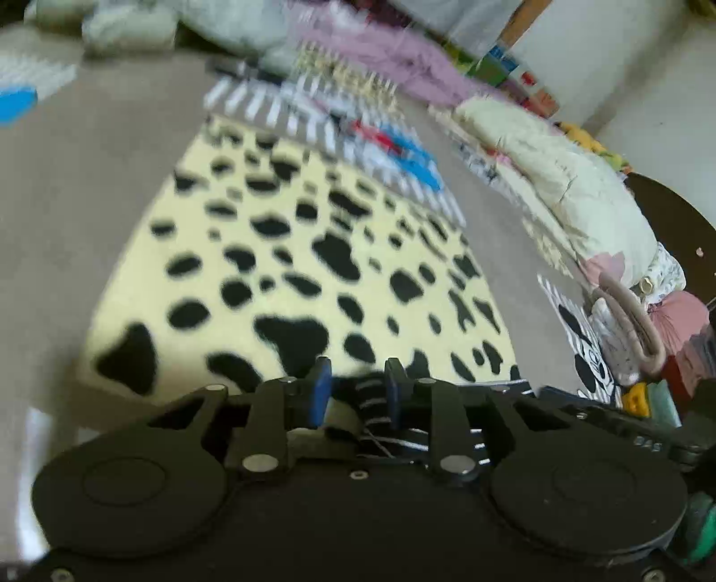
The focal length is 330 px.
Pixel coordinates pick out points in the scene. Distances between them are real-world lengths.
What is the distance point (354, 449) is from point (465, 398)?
76 mm

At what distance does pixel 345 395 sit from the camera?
0.531 feet

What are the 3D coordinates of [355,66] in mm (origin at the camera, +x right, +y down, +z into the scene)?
(-10, -576, 728)

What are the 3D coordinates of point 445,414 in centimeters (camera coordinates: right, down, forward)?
(2.3, 3.3, 8.2)

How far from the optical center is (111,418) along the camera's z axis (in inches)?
3.77

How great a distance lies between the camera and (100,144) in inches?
6.51

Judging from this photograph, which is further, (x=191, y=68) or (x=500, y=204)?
(x=500, y=204)

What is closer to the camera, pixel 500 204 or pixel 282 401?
pixel 282 401

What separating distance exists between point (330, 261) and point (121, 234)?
5.21 inches

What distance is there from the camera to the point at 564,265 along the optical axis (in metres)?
0.625

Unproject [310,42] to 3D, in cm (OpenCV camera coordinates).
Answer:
(-12.7, -64.1, 68.9)

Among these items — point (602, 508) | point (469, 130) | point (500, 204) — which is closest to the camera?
point (602, 508)

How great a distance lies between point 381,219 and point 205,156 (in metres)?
0.157

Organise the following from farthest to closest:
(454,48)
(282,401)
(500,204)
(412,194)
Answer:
(454,48)
(500,204)
(412,194)
(282,401)

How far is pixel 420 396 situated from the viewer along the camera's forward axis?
101 mm

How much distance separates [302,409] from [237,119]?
11.18 inches

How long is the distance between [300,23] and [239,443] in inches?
38.30

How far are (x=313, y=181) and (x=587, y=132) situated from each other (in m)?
1.894

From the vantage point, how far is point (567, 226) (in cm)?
72.7

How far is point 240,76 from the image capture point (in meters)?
0.345

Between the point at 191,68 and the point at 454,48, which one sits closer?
the point at 191,68

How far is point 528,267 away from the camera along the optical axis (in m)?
0.459

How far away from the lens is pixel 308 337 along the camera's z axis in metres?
0.173
